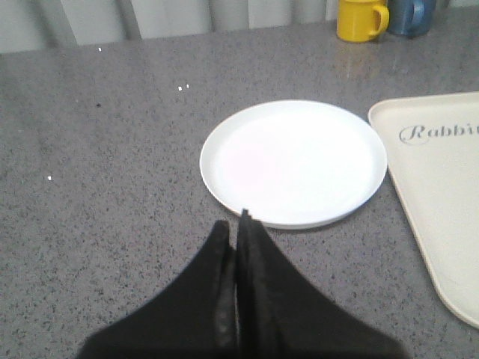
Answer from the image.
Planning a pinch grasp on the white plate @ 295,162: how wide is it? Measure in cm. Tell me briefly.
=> Around 18.0 cm, I'd say.
